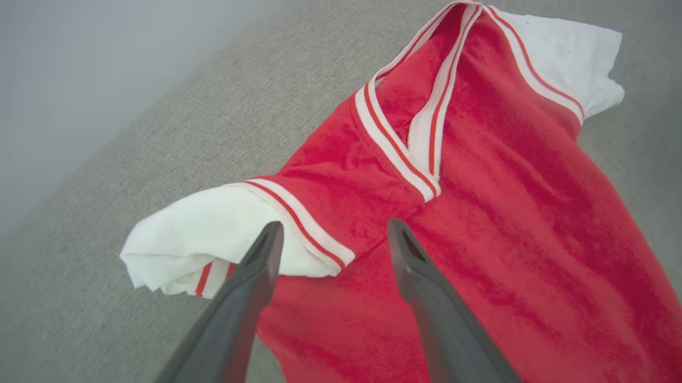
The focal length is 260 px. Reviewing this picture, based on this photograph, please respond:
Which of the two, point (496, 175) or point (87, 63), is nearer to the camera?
point (496, 175)

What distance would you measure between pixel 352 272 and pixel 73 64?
39.5cm

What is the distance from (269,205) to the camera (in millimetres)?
155

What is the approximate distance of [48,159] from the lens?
329 millimetres

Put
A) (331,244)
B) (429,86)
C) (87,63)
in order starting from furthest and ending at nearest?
1. (87,63)
2. (429,86)
3. (331,244)

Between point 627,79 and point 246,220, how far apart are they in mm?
392

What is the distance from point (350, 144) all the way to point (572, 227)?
0.521ft

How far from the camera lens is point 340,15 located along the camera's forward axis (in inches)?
12.03

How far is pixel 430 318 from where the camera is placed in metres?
0.068

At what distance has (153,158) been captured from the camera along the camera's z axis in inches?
9.17

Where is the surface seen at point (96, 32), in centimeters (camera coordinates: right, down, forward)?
(-28.3, -17.7, 28.9)

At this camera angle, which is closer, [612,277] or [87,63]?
[612,277]

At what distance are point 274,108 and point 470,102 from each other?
169 mm

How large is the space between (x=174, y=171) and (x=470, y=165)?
23.8 centimetres

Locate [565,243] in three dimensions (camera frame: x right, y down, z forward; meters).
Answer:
(0.149, 0.039, 0.169)

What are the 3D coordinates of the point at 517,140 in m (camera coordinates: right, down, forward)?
(0.131, -0.033, 0.191)

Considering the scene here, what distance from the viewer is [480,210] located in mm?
178

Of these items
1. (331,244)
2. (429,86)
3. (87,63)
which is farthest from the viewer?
(87,63)

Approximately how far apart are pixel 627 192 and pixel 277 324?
0.975ft

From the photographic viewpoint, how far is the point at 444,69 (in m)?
0.206

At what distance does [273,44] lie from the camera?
287 millimetres

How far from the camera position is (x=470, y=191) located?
0.179m

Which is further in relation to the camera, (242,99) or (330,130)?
(242,99)
